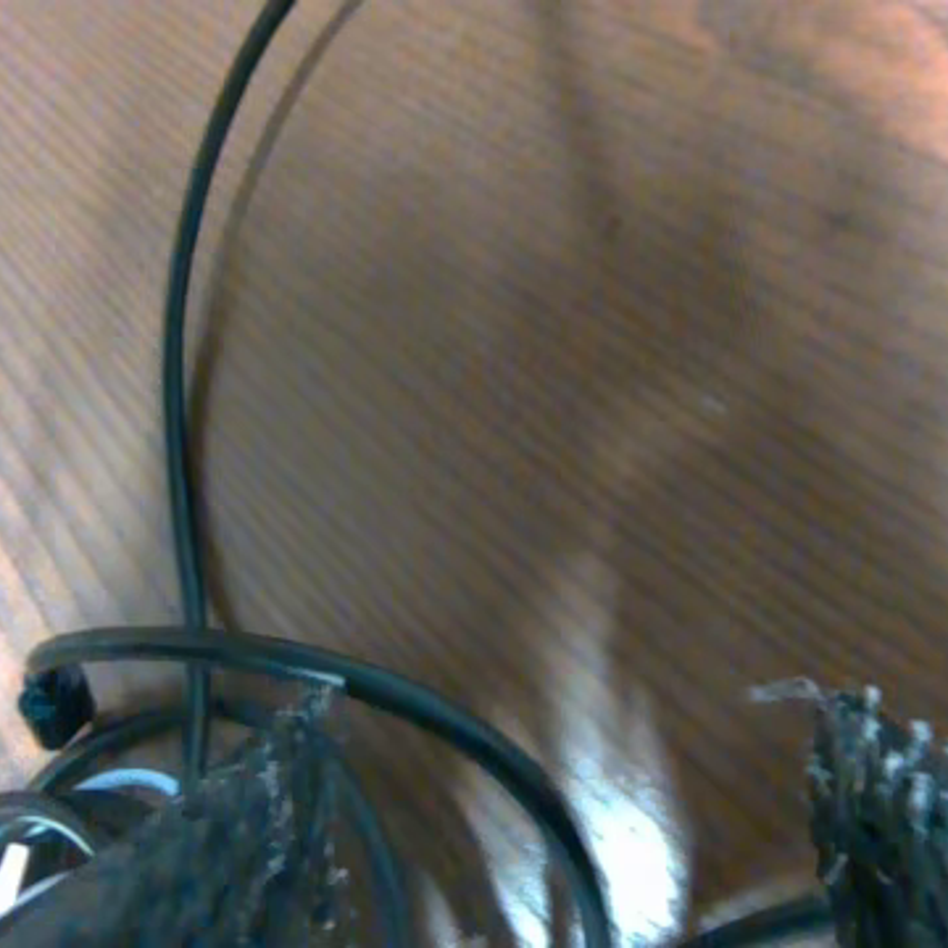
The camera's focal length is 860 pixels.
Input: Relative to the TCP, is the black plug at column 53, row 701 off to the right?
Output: Nope.
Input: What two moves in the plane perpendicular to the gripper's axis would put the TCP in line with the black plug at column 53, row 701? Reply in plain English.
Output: The in-plane displacement from the gripper axis to the black plug at column 53, row 701 amounts to 9.9 cm left and 4.1 cm down.
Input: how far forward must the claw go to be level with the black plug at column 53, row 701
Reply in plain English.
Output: Ignoring sideways offset, the black plug at column 53, row 701 is ahead of the fingertips along the tool axis by 6.2 cm.
